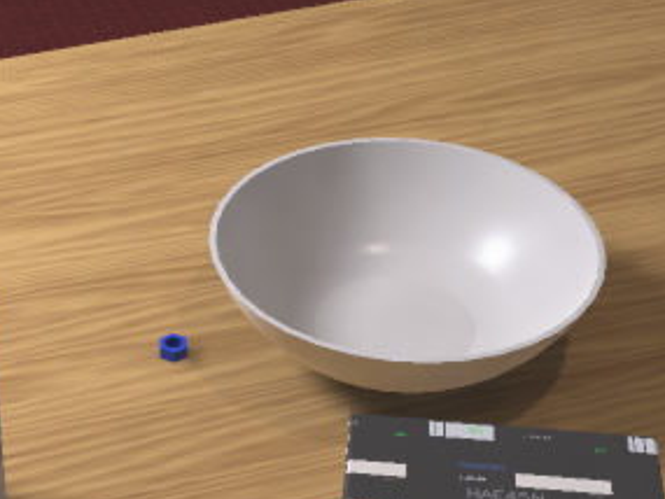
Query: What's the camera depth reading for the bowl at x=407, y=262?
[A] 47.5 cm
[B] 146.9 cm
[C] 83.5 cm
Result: C
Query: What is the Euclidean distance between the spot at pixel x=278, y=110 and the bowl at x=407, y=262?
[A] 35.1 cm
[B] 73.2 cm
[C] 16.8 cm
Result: C
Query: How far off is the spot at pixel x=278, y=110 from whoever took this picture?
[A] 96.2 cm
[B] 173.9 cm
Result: A
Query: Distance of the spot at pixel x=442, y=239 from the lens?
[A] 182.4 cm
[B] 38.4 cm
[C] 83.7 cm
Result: C
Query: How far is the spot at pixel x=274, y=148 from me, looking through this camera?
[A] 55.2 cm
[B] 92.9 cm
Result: B
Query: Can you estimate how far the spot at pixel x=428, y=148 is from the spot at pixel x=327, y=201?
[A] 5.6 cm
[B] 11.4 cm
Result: A
